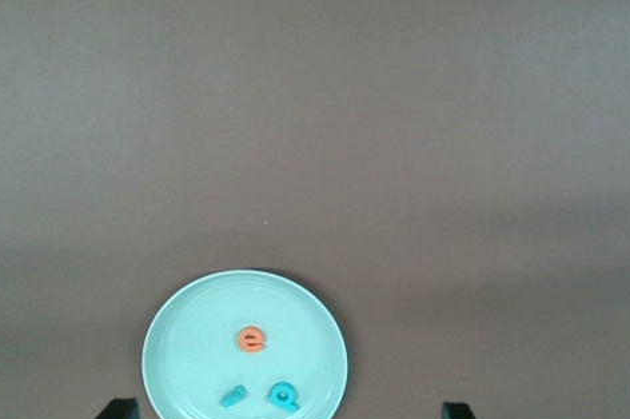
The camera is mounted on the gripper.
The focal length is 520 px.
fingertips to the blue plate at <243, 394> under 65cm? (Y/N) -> Y
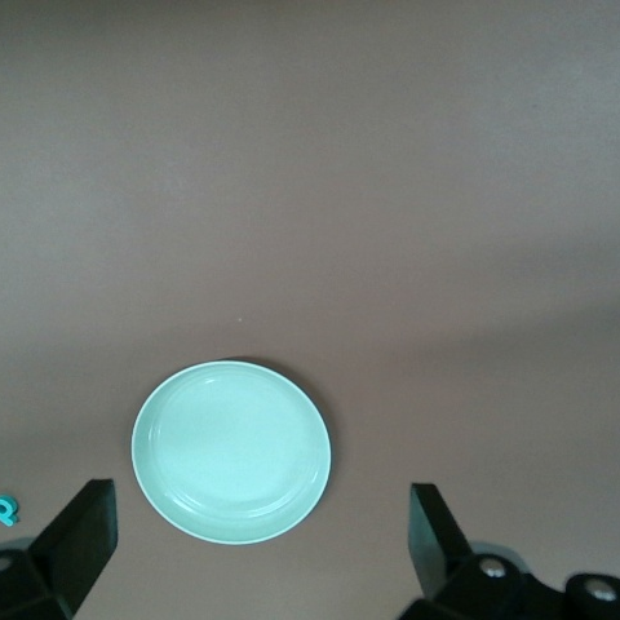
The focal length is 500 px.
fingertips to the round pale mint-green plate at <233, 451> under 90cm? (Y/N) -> Y
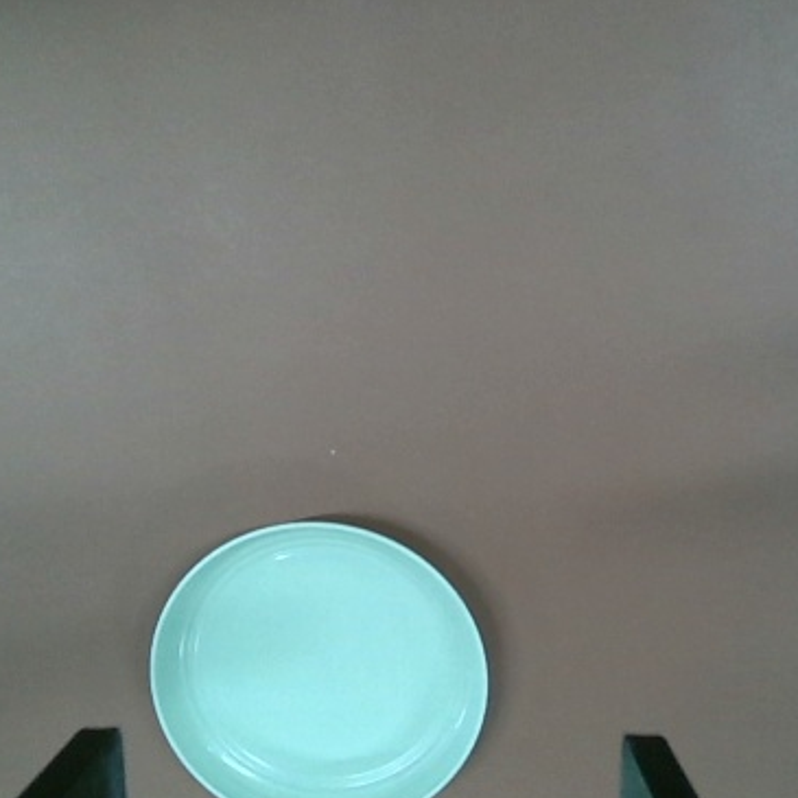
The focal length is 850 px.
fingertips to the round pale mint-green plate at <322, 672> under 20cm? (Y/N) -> N
